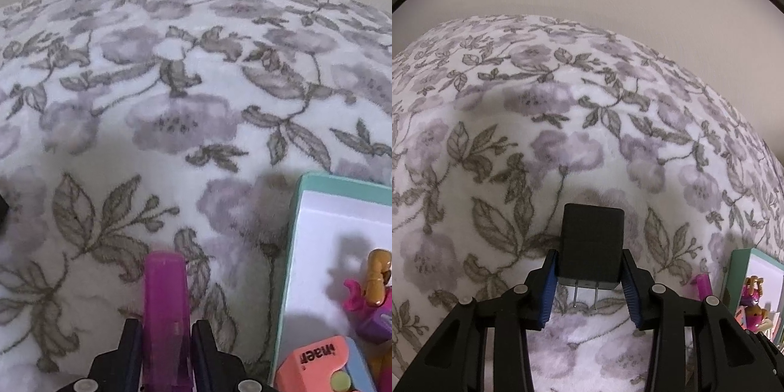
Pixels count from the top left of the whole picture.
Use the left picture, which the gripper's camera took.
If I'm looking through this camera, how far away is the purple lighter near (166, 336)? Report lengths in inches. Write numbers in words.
Five inches.
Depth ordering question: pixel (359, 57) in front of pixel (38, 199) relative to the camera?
Nope.
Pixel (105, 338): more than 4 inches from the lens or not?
Yep.
